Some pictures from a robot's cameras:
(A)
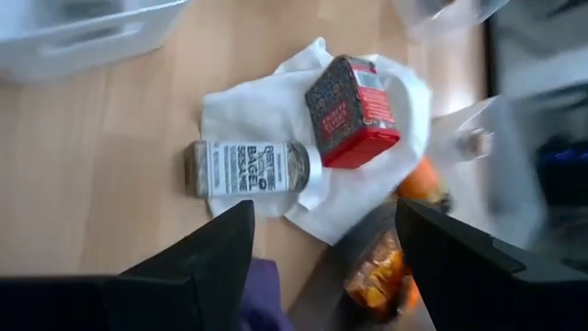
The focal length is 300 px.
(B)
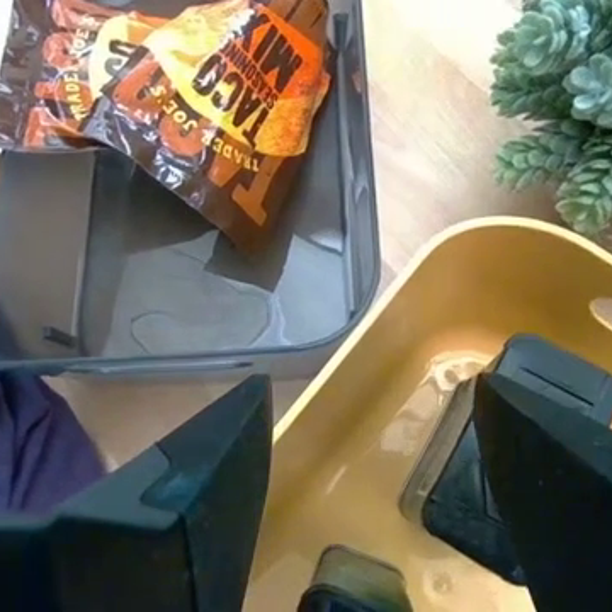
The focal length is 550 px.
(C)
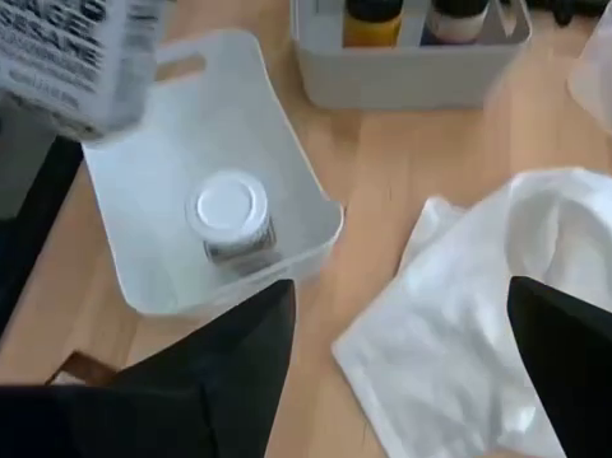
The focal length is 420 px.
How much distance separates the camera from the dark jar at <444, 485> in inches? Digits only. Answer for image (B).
5
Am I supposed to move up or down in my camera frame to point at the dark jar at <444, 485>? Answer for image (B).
down
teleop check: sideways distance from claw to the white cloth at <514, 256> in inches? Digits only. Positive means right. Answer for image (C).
4
